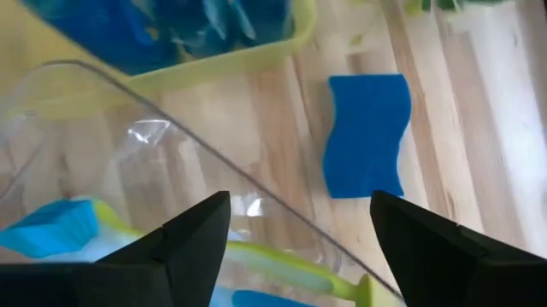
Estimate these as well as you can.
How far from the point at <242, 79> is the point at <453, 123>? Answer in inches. Around 7.6 in
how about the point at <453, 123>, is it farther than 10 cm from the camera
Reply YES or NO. YES
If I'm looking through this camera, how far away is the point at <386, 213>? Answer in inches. Around 3.7 in
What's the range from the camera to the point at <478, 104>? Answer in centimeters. Around 24.7 cm
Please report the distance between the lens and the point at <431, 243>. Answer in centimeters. Around 7.1 cm
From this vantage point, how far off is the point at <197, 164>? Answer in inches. Around 9.7 in
